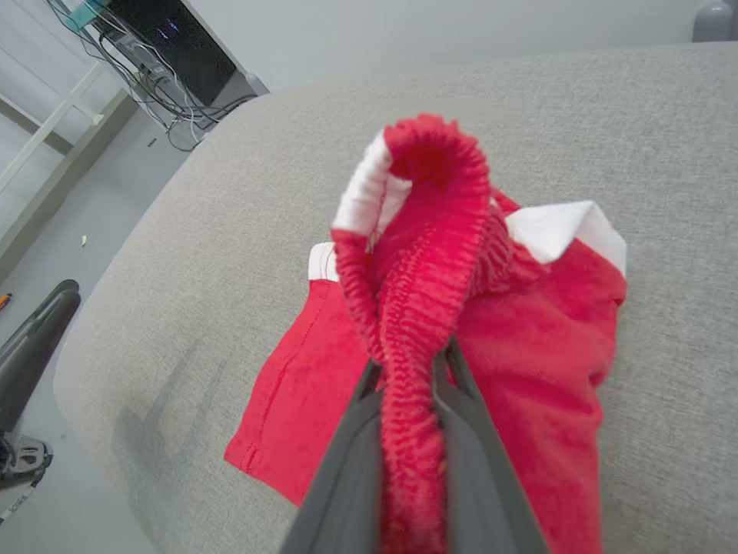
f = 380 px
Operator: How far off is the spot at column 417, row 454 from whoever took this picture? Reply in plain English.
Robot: The spot at column 417, row 454 is at a depth of 6.9 centimetres.
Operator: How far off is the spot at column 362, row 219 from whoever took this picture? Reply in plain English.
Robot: The spot at column 362, row 219 is at a depth of 8.8 centimetres.
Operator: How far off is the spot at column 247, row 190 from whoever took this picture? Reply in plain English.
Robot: The spot at column 247, row 190 is at a depth of 42.0 centimetres.
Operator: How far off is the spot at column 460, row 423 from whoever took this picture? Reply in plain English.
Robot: The spot at column 460, row 423 is at a depth of 6.9 centimetres.
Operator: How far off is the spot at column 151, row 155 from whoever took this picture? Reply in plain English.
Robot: The spot at column 151, row 155 is at a depth of 184.9 centimetres.
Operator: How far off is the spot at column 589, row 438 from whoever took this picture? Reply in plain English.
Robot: The spot at column 589, row 438 is at a depth of 12.0 centimetres.
